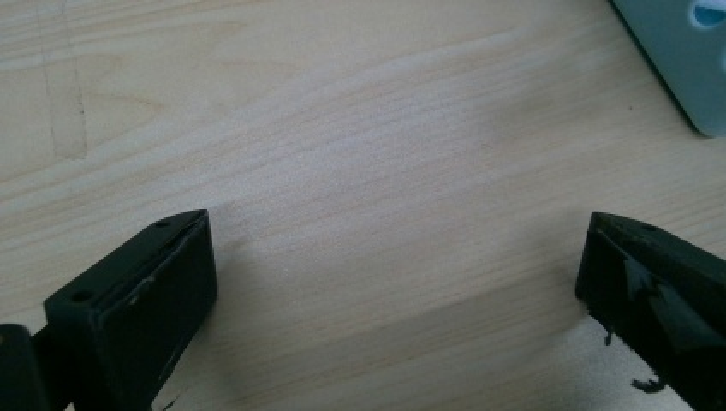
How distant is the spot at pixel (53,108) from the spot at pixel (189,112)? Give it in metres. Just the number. 0.042
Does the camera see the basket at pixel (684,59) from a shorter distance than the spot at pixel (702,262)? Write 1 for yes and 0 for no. 0
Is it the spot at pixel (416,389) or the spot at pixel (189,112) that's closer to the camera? spot at pixel (416,389)
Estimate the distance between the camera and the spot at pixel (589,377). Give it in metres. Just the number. 0.091
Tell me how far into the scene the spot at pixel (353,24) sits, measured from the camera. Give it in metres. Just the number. 0.120
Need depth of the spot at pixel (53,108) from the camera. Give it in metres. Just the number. 0.112
